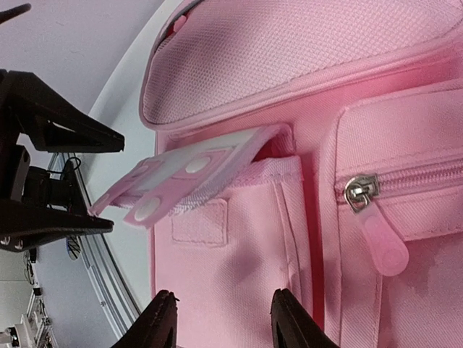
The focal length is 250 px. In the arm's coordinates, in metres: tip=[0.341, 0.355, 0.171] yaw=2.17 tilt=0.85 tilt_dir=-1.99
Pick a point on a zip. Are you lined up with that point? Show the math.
Zip: pixel (376, 217)
Going straight down, the gripper lands at: (244, 293)
Gap right in the picture ~ 0.057 m
Gap up in the picture ~ 0.030 m
Picture right, in the arm's axes = (cos(yaw), sin(yaw)) = (cos(2.17), sin(2.17)) = (-0.564, 0.826)
Picture up, in the arm's axes = (-sin(yaw), cos(yaw)) = (-0.826, -0.564)
Move = gap right * picture right + gap up * picture up = 0.057 * (-0.564, 0.826) + 0.030 * (-0.826, -0.564) = (-0.057, 0.030) m
New position = tip + move = (0.341, 0.355) + (-0.057, 0.030) = (0.284, 0.385) m
Distance to move = sqrt((-0.057)**2 + 0.030**2) = 0.064 m
Lined up (within 0.02 m)? 0.064 >= 0.02, so no
